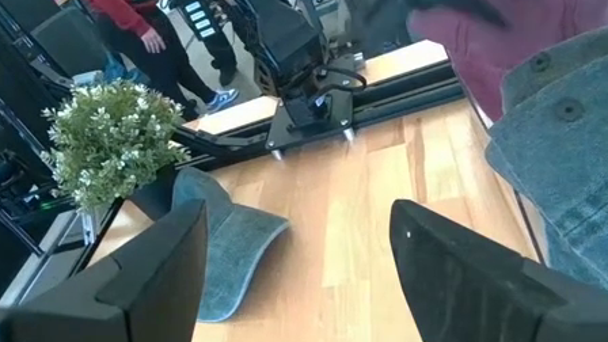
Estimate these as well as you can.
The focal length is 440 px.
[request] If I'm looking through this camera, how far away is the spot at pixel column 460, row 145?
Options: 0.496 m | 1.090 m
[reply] 0.496 m
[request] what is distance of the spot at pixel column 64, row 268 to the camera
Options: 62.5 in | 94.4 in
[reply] 94.4 in
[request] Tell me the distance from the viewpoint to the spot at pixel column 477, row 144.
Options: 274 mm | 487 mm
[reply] 487 mm
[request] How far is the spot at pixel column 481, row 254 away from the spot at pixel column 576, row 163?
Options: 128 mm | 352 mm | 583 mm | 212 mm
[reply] 128 mm
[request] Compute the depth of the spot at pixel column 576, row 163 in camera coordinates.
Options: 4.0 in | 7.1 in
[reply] 7.1 in
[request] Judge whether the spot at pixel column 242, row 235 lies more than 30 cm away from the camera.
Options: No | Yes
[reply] Yes
